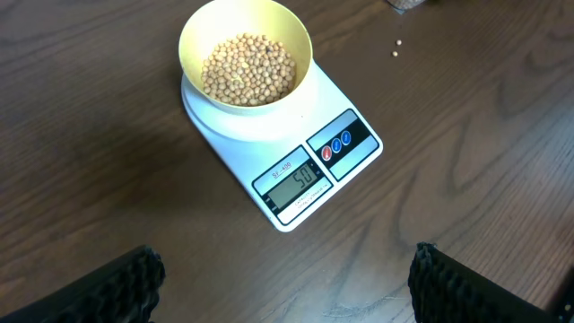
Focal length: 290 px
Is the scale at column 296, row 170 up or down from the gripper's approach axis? down
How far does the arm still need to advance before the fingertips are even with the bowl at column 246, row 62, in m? 0.237 m
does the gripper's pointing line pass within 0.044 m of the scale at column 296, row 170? no
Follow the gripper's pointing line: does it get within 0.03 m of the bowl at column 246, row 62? no
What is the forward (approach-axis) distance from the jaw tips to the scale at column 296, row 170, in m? 0.193 m
